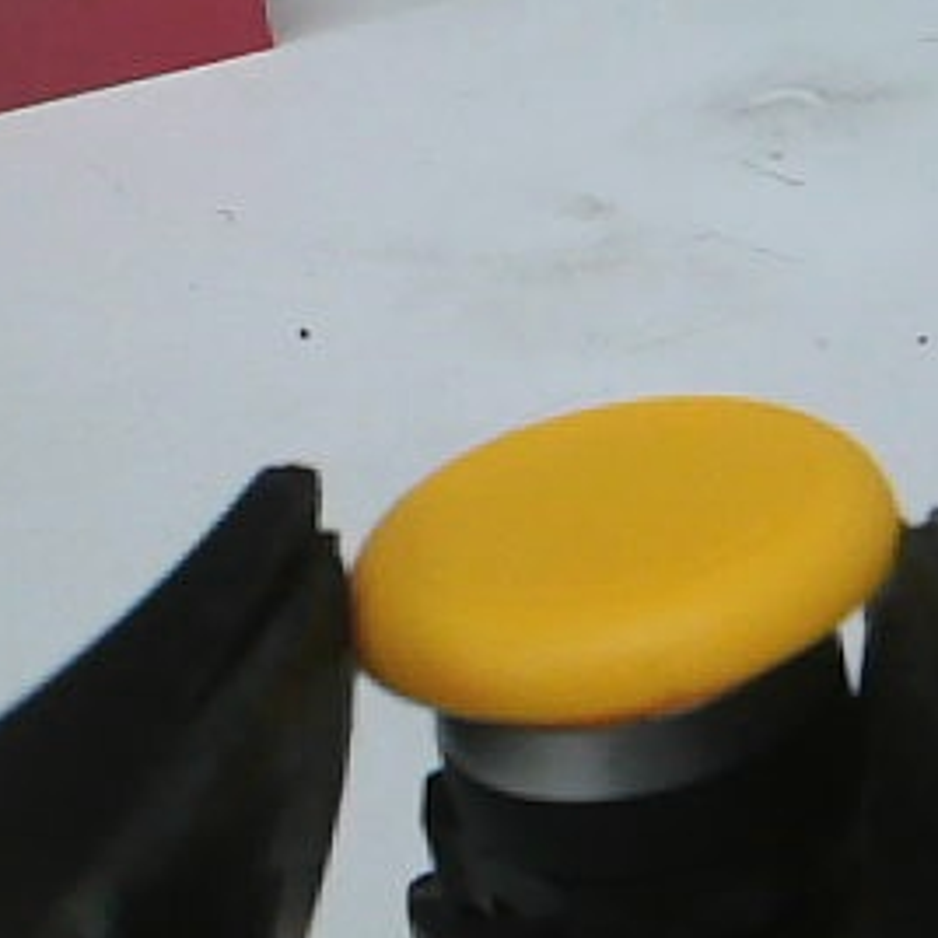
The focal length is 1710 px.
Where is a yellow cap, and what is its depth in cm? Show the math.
Position in the image: (610, 565)
Opposite edges: (355, 616), (894, 508)
Span in the image = sqrt((894 - 355)^2 + (616 - 508)^2) = 550 px
Real span ≈ 3.6 cm
Depth = focal length * real span / span in the image = 1710 * 3.6 / 550 = 11.2 cm
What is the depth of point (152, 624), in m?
0.095
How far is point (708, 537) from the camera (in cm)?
10.9
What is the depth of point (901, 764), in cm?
10.9
